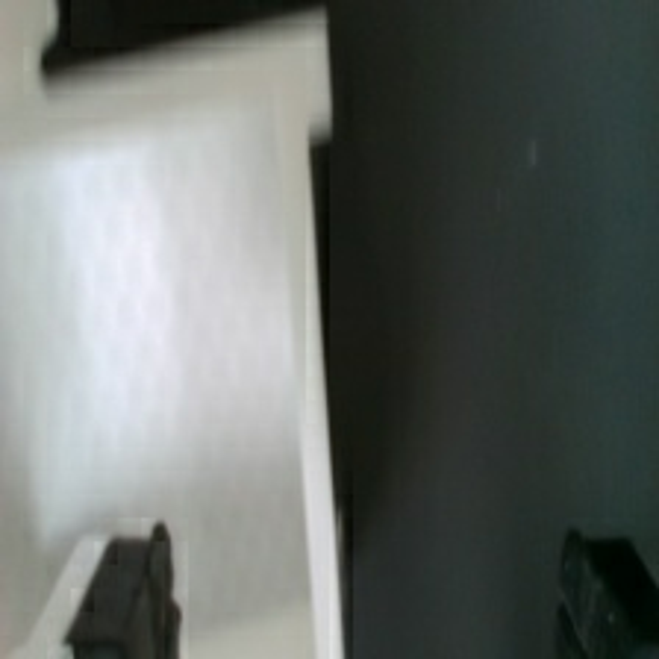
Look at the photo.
<question>Looking at this photo, would you say the spot at (13, 180) is nearer to the camera than the spot at (504, 369)? Write 1 for yes and 0 for no.</question>
<answer>1</answer>
<question>Need to know the nearer one: the spot at (125, 30) or the spot at (395, 404).</question>
<answer>The spot at (125, 30).</answer>
<question>How far is the spot at (166, 198) from where the picture was taken? (in cm)</question>
<answer>11.1 centimetres.</answer>
<question>What is the depth value of the spot at (207, 154)? (in cm)</question>
<answer>11.1 centimetres.</answer>
<question>Estimate depth: the spot at (457, 492). (in cm)</question>
<answer>13.5 centimetres.</answer>
<question>How far is the spot at (457, 492) to the spot at (166, 198)? (in cm)</question>
<answer>9.1 centimetres.</answer>
